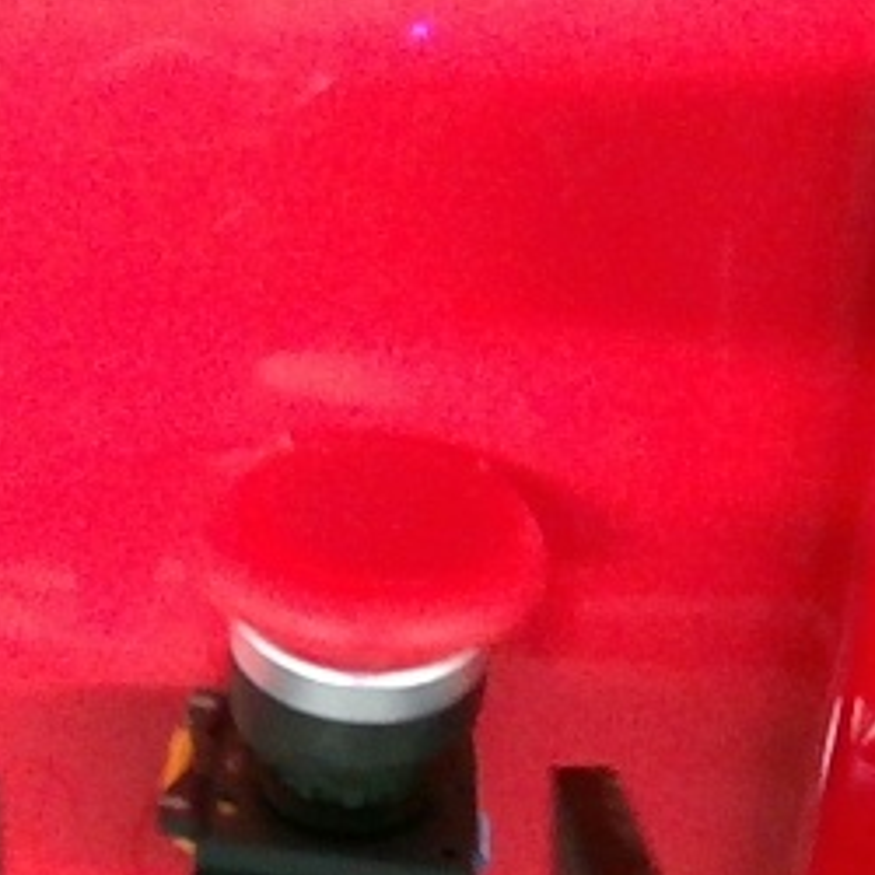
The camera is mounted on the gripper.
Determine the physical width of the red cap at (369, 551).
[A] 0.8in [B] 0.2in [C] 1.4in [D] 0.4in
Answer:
[C]
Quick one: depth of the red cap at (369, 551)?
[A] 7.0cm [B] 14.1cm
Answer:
[B]
